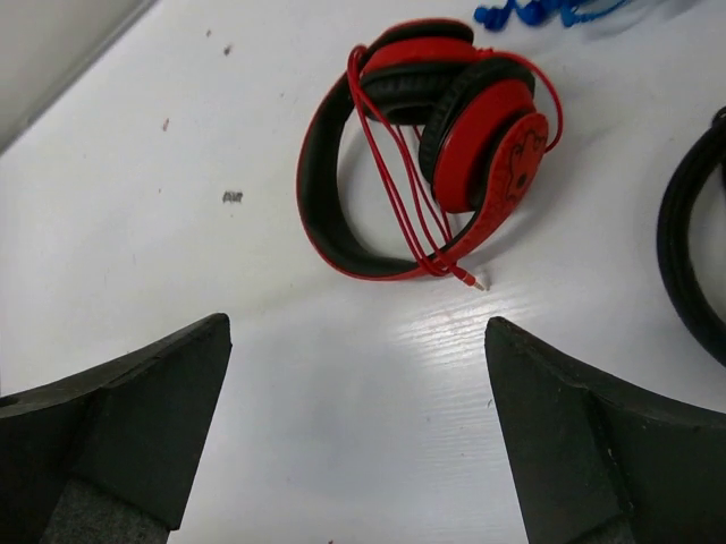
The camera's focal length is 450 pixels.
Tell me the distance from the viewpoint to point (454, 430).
31.2cm.

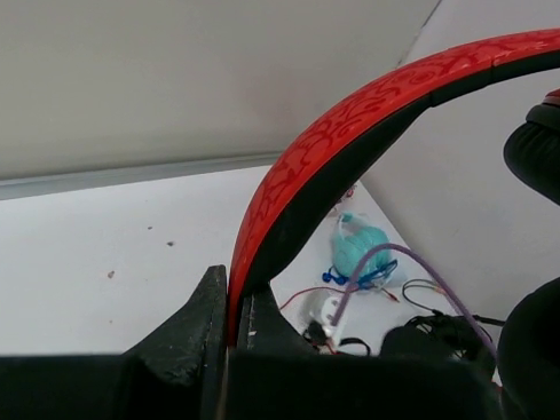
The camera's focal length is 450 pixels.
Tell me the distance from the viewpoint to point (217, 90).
80.3cm.

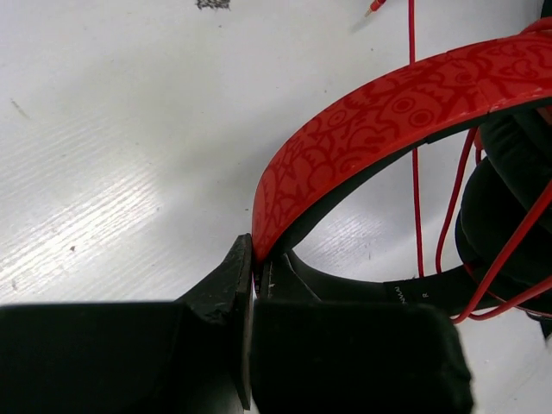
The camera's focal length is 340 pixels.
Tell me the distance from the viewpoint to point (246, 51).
29.5cm.

